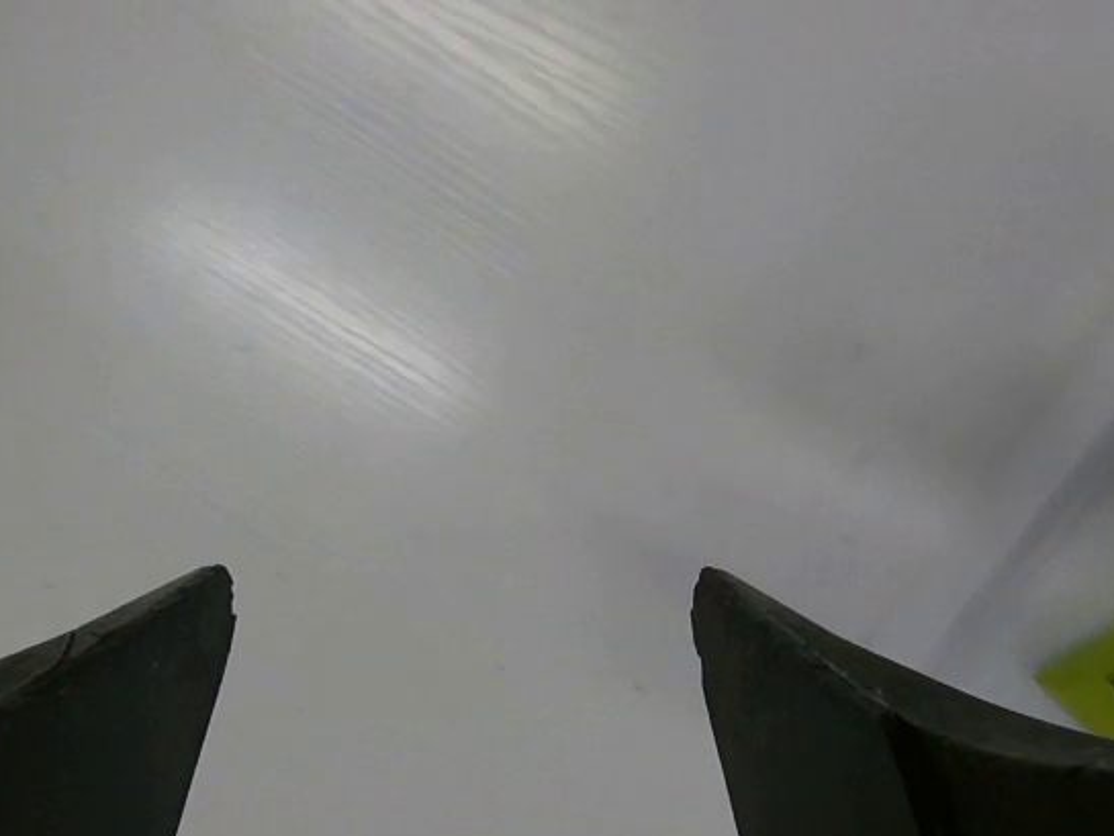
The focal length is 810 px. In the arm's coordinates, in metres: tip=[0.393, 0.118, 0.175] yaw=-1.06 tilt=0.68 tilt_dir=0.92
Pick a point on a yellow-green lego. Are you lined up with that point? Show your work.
Yellow-green lego: at (1096, 685)
Where the gripper would land if lowered vertically: (610, 428)
Error right in the picture ≈ 0.163 m
Error up in the picture ≈ -0.074 m
Picture right, in the arm's axes = (cos(yaw), sin(yaw)) = (cos(-1.06), sin(-1.06)) = (0.489, -0.872)
Picture up, in the arm's axes = (-sin(yaw), cos(yaw)) = (0.872, 0.489)
Move = error right × picture right + error up × picture up = 0.163 × (0.489, -0.872) + (-0.074) × (0.872, 0.489) = (0.015, -0.178) m
New position = tip + move = (0.393, 0.118) + (0.015, -0.178) = (0.408, -0.060) m
Length of the move = √(0.015² + (-0.178)²) = 0.179 m
Lined up (within 0.02 m)? 0.179 ≥ 0.02, so no
